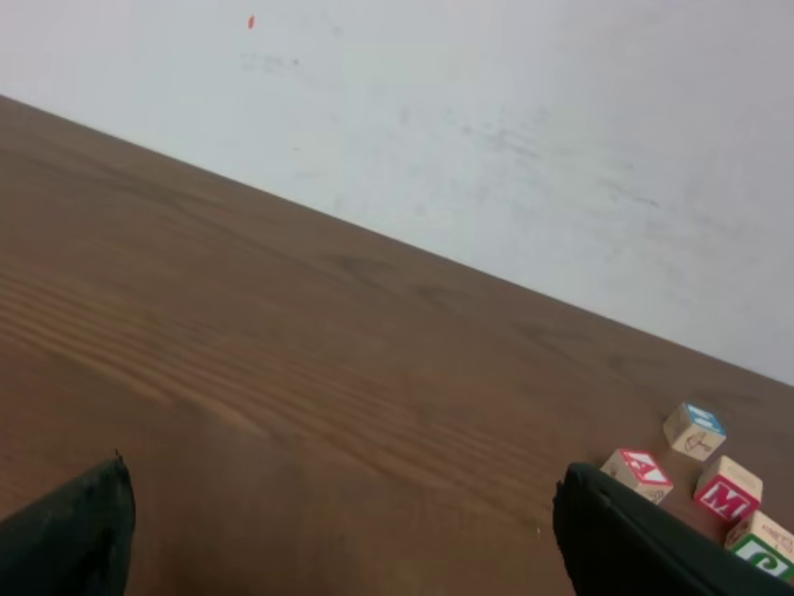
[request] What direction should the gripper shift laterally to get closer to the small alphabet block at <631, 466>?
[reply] right
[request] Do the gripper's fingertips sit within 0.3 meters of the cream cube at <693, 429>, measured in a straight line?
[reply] no
